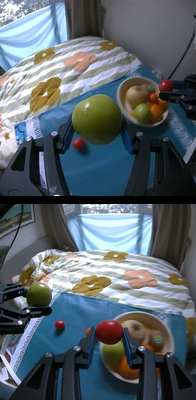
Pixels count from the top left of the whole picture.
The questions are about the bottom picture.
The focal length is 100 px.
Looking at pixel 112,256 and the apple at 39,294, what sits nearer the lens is the apple at 39,294.
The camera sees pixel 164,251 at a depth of 92 centimetres.
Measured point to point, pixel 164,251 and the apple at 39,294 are 142 centimetres apart.
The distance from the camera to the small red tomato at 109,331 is 10 centimetres.
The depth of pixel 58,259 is 110 centimetres.
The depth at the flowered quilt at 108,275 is 77 centimetres.
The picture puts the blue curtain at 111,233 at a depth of 116 centimetres.
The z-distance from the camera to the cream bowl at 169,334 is 20 centimetres.
